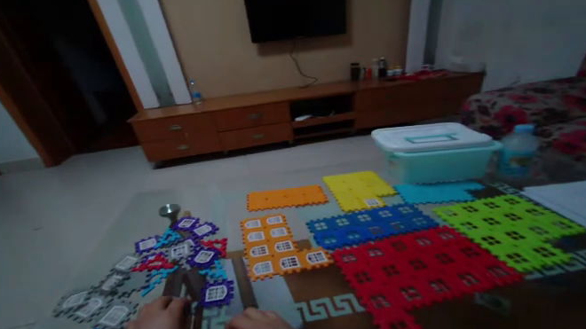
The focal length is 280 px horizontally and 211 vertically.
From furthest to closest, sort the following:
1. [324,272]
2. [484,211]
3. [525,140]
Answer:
[324,272] > [525,140] > [484,211]

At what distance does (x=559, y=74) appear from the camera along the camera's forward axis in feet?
6.007

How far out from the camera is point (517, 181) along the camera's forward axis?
754 mm

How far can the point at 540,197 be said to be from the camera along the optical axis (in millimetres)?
662

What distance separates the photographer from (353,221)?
614 mm

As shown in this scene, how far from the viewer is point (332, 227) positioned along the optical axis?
60.1cm

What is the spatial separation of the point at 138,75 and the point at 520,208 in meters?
2.173

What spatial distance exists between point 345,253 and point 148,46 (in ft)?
6.652

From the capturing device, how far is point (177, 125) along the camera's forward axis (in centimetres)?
172.1

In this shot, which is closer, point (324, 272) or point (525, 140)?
point (525, 140)

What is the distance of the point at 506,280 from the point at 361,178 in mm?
397

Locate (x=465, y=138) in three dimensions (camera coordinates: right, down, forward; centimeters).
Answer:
(42.2, -8.7, 72.1)

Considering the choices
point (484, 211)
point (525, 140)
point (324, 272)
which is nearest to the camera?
point (484, 211)

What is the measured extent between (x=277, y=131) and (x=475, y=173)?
56.66 inches

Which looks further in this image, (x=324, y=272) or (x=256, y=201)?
(x=324, y=272)

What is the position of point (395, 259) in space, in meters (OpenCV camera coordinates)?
(0.173, 0.213, 0.508)

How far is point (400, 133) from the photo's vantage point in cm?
78.5

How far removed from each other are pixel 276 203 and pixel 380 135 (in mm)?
381

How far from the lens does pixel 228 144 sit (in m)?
1.976

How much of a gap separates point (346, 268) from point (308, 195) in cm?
27.1

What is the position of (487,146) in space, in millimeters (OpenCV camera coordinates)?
(453, -58, 693)

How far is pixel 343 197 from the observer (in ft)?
2.309
